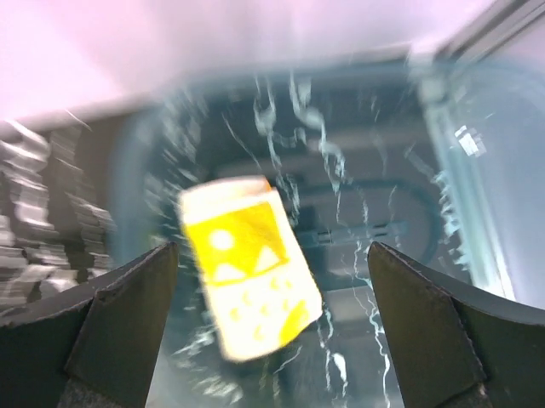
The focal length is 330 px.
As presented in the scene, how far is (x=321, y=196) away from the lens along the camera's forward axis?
315mm

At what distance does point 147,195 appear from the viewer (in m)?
0.301

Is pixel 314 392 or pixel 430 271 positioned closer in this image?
pixel 430 271

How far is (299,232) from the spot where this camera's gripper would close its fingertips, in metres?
0.163

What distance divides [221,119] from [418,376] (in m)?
0.268

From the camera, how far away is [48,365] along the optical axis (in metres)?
0.065

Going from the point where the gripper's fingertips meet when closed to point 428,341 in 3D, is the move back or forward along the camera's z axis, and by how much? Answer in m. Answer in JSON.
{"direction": "back", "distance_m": 0.056}

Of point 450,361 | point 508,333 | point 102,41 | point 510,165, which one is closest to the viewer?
point 508,333

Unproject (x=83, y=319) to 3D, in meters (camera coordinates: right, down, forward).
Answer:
(-0.045, 0.026, 0.077)

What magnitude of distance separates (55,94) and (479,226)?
1.324 ft

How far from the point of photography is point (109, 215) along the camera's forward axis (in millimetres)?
297

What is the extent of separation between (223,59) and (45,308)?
0.821ft

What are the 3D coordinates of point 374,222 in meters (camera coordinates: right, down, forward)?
(0.094, 0.014, 0.319)

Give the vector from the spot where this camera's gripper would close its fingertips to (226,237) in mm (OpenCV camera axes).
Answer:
(-34, 2, 94)

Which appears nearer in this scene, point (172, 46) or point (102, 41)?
point (102, 41)

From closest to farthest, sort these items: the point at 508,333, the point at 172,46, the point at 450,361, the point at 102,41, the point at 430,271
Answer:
the point at 508,333 < the point at 450,361 < the point at 430,271 < the point at 102,41 < the point at 172,46

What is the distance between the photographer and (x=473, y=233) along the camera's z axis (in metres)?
0.329

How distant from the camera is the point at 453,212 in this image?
0.328 metres

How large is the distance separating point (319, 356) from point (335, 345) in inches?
0.68

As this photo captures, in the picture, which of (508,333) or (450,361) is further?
(450,361)

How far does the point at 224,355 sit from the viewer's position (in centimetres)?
29.7

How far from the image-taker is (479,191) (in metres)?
0.331

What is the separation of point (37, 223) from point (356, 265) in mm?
289

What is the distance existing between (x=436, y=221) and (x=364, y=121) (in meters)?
0.120

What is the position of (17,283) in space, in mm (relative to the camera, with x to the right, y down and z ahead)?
(-223, 66, 284)

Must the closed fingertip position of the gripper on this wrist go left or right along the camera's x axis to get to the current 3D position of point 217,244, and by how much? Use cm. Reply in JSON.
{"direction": "left", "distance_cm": 4.1}

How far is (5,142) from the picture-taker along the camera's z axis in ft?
0.959
